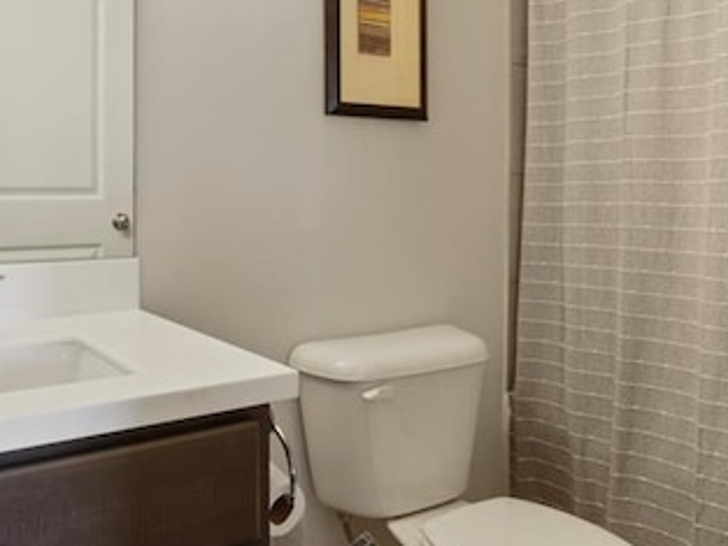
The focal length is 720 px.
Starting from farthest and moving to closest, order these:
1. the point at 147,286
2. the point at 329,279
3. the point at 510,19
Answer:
the point at 510,19, the point at 329,279, the point at 147,286

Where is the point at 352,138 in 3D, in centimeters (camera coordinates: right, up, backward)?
(-3, 32, -171)

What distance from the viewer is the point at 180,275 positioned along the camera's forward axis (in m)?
1.46

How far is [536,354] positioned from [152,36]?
130cm

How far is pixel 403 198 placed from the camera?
1.83m

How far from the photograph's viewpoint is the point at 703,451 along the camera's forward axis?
1.68m

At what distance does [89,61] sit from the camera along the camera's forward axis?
4.32 feet

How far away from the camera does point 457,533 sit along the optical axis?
144cm

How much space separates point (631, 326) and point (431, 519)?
67 centimetres

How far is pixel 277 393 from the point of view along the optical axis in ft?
3.11

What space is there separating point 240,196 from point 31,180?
1.43 feet

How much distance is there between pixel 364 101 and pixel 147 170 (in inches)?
22.3

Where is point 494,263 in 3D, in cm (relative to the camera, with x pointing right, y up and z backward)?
(35, 3, -205)

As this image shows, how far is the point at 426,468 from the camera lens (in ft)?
5.37

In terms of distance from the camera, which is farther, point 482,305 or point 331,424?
point 482,305

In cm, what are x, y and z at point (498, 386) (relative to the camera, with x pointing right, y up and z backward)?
(37, -31, -209)

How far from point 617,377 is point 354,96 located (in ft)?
3.01

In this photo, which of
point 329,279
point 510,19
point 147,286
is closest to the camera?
point 147,286

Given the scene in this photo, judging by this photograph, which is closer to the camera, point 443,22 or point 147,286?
point 147,286

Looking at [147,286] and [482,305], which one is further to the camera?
[482,305]

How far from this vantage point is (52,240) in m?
1.31

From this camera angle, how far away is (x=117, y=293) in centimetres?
138

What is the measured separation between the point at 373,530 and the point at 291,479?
757 millimetres
